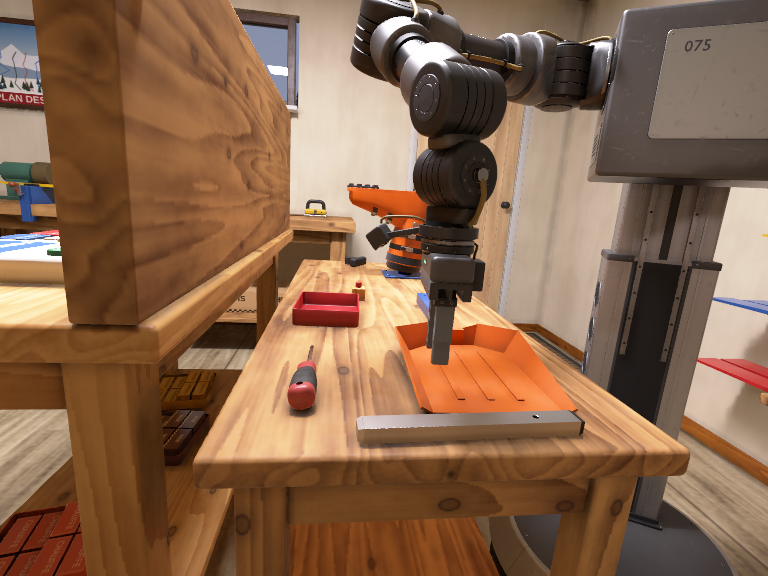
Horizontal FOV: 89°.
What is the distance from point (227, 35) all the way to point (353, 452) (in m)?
0.634

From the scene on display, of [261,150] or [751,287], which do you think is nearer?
[261,150]

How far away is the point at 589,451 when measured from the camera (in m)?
0.421

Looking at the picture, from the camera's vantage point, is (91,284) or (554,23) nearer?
(91,284)

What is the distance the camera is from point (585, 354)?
39.93 inches

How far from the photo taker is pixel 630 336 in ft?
2.970

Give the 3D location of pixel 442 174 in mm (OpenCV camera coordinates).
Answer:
(62, -120, 414)

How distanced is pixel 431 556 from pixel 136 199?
2.891 ft

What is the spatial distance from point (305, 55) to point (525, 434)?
289.0 cm

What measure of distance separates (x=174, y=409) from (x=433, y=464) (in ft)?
3.713

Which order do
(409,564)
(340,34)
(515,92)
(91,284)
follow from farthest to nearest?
(340,34), (409,564), (515,92), (91,284)

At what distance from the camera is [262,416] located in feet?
1.460

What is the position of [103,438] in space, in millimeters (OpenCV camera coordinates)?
(-310, 166, 433)

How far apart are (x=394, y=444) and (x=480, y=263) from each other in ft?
0.729

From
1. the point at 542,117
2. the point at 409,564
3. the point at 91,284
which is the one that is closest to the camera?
the point at 91,284

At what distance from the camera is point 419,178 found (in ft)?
1.474

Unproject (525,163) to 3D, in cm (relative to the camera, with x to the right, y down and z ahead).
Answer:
(107.7, -94.7, 297.9)

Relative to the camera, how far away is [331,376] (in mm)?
556

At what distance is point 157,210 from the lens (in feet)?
1.286

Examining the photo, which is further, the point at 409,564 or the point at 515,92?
the point at 409,564

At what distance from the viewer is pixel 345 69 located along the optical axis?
8.830ft

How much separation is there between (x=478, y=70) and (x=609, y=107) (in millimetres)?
414

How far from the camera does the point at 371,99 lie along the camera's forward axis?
2.753 m
